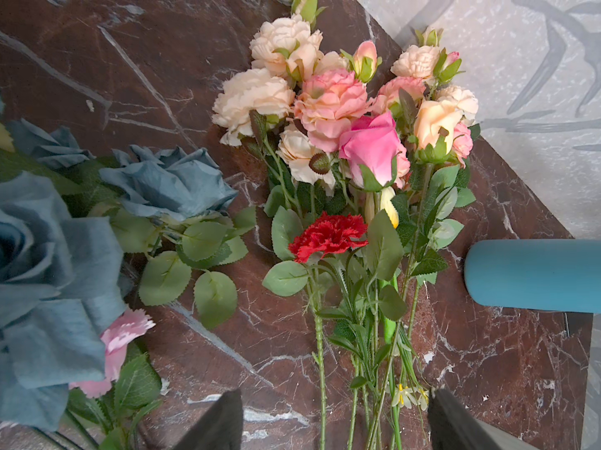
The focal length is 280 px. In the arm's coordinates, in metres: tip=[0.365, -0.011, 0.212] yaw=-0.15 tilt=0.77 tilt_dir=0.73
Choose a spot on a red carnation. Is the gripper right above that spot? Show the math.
Red carnation: at (333, 235)
Spot straight below the gripper: (225, 323)
Error right in the picture ≈ 0.067 m
Error up in the picture ≈ 0.074 m
Picture right, in the arm's axes = (cos(yaw), sin(yaw)) = (cos(-0.15), sin(-0.15)) = (0.989, -0.149)
Picture up, in the arm's axes = (-sin(yaw), cos(yaw)) = (0.149, 0.989)
Move = error right × picture right + error up × picture up = 0.067 × (0.989, -0.149) + 0.074 × (0.149, 0.989) = (0.077, 0.063) m
New position = tip + move = (0.365, -0.011) + (0.077, 0.063) = (0.442, 0.052) m
Length of the move = √(0.077² + 0.063²) = 0.099 m
Lined up (within 0.02 m)? 0.099 ≥ 0.02, so no
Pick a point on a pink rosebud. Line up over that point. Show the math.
Pink rosebud: at (463, 143)
Spot straight below the gripper: (225, 323)
Error right in the picture ≈ 0.250 m
Error up in the picture ≈ 0.192 m
Picture right, in the arm's axes = (cos(yaw), sin(yaw)) = (cos(-0.15), sin(-0.15)) = (0.989, -0.149)
Picture up, in the arm's axes = (-sin(yaw), cos(yaw)) = (0.149, 0.989)
Move = error right × picture right + error up × picture up = 0.250 × (0.989, -0.149) + 0.192 × (0.149, 0.989) = (0.276, 0.153) m
New position = tip + move = (0.365, -0.011) + (0.276, 0.153) = (0.641, 0.142) m
Length of the move = √(0.276² + 0.153²) = 0.316 m
Lined up before moving (within 0.02 m)? 0.316 ≥ 0.02, so no
